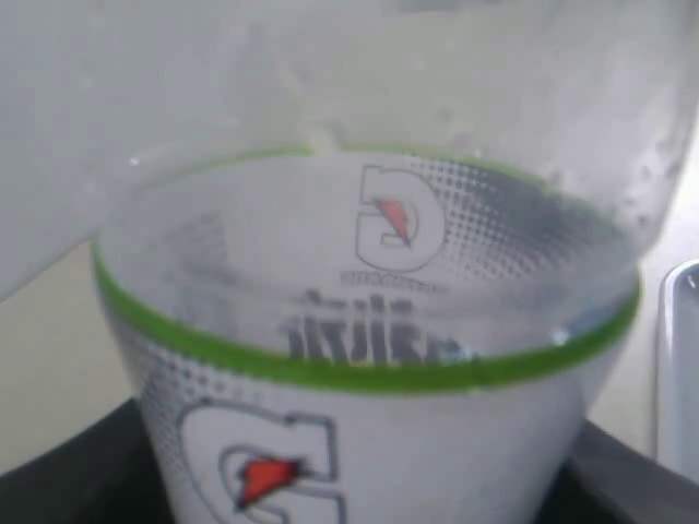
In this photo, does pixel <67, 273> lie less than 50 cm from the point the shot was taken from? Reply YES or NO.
YES
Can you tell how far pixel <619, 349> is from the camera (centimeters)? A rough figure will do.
around 23 cm
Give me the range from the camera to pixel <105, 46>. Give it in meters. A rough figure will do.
around 0.39 m
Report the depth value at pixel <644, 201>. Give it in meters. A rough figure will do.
around 0.31 m
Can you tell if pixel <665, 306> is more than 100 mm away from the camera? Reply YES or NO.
YES
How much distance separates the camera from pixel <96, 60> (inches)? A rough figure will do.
around 15 in
